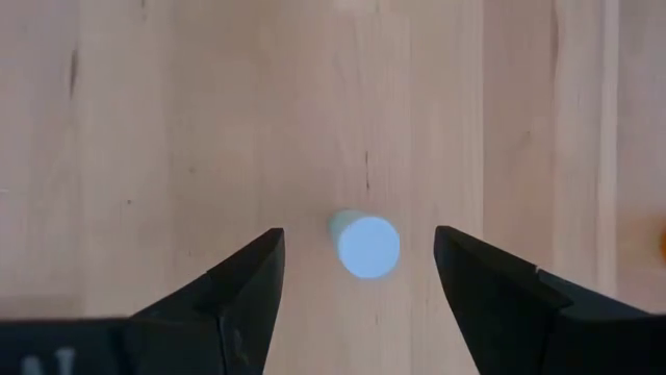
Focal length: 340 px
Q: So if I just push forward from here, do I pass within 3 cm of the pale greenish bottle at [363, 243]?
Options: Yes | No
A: Yes
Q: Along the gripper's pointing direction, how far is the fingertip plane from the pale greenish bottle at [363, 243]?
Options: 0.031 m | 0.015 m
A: 0.031 m
